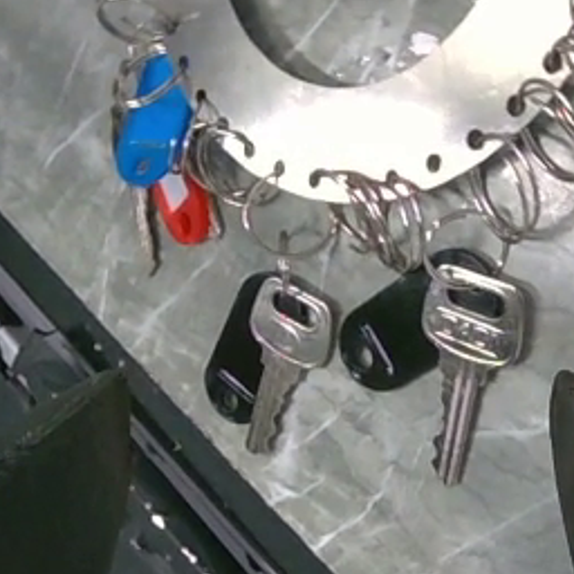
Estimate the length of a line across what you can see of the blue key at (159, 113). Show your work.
True span: about 3.5 cm
Edges: (136, 184), (177, 63)
Span in the image = sqrt((177 - 136)^2 + (184 - 63)^2) = 128 px
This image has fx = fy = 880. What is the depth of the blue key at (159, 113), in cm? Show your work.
Depth = focal length * true span / span in the image = 880 * 3.5 / 128 = 24.1 cm
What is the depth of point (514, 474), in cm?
19.9
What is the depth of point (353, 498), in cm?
23.0
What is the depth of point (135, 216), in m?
0.273
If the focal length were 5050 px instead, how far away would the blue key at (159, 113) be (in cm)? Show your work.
Depth = focal length * true span / span in the image = 5050 * 3.5 / 128 = 138.1 cm
